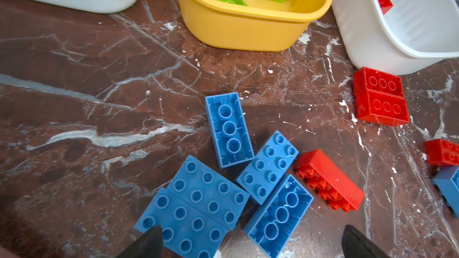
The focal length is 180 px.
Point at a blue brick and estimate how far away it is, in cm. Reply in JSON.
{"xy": [271, 226], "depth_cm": 16.1}
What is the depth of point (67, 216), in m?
0.140
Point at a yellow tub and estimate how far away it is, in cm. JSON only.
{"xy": [265, 25], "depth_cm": 17.4}
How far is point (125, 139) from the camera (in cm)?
16.4
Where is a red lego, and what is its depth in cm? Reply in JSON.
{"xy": [446, 153], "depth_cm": 24.3}
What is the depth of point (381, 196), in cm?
22.3
